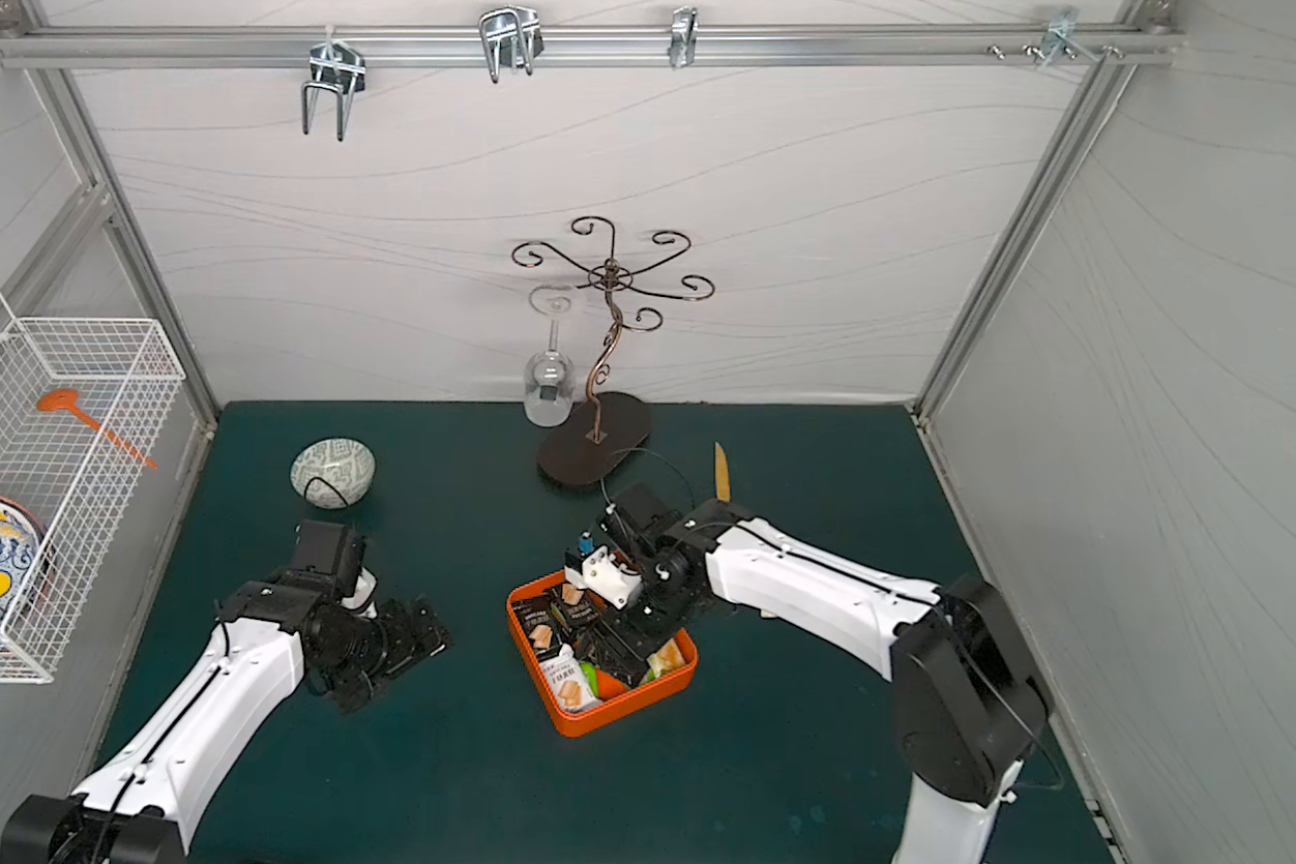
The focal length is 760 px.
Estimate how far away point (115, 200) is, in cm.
95.8
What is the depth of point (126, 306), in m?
1.05
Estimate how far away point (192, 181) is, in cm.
97.5
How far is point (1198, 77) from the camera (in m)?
0.78
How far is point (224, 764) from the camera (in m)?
0.50
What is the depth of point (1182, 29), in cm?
78.8
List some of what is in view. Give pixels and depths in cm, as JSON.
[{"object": "orange plastic spoon", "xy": [58, 400], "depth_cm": 79.7}, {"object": "clear wine glass", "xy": [548, 384], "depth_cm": 97.3}, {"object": "metal loop hook", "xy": [513, 32], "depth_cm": 78.6}, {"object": "aluminium top rail", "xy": [12, 48], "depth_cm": 79.1}, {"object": "small metal hook", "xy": [681, 49], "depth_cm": 79.3}, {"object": "dark metal cup stand", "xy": [602, 428], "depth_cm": 116.6}]
